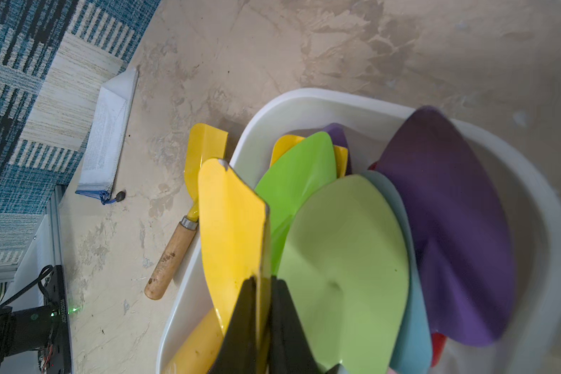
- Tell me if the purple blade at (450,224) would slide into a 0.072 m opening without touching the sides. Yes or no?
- Yes
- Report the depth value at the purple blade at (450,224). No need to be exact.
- About 0.11 m.
